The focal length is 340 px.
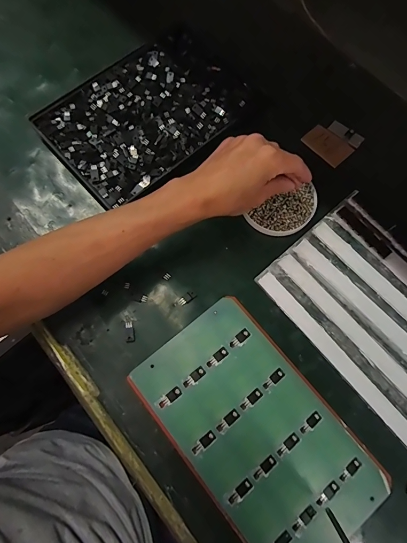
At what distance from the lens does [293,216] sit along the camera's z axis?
434 mm

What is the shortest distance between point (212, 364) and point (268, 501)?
5.40 inches

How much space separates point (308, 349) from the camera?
0.40 metres

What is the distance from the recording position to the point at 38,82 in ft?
1.70

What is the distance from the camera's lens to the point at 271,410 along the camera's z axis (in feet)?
1.14

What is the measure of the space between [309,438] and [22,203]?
0.45 m

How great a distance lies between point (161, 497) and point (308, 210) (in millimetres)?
374

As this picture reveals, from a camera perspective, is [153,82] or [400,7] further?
[400,7]

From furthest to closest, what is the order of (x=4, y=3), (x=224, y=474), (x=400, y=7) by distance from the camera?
(x=400, y=7) > (x=4, y=3) > (x=224, y=474)

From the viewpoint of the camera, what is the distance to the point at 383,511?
34.2 cm

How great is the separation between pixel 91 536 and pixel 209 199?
398 millimetres

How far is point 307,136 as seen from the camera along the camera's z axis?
1.590 feet

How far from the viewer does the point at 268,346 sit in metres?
0.37

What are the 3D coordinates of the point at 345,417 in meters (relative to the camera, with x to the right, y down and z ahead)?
(0.157, 0.162, 0.372)

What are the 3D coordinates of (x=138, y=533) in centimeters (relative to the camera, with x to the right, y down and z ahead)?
(-8.6, 34.4, 44.0)

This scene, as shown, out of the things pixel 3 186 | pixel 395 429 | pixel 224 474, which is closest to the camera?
pixel 224 474

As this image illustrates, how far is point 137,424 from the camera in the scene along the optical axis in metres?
0.36

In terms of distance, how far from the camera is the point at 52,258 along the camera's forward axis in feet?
1.07

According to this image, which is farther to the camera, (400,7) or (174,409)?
(400,7)

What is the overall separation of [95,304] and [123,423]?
0.459 ft

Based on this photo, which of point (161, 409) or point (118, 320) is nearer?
point (161, 409)

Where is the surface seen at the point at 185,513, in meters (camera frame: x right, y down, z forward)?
(-0.018, 0.245, 0.340)

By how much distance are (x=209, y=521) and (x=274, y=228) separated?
1.092 feet
